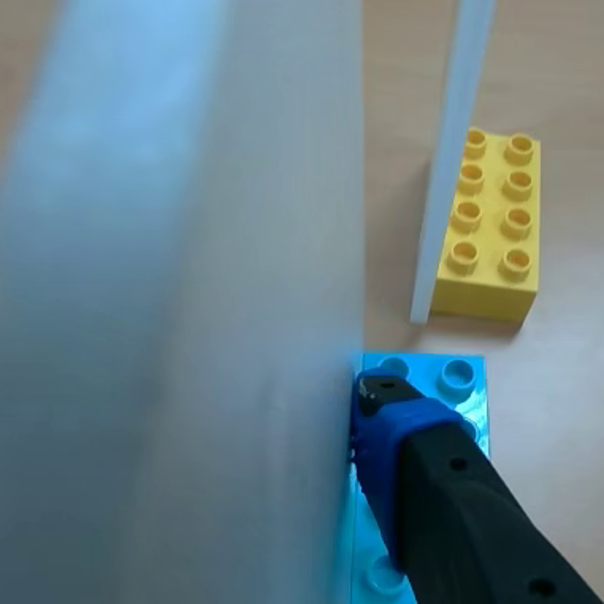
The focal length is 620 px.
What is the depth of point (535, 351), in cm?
21.2
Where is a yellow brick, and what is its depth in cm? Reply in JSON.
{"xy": [487, 275], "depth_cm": 19.2}
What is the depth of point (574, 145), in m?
0.25
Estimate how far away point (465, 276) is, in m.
0.19
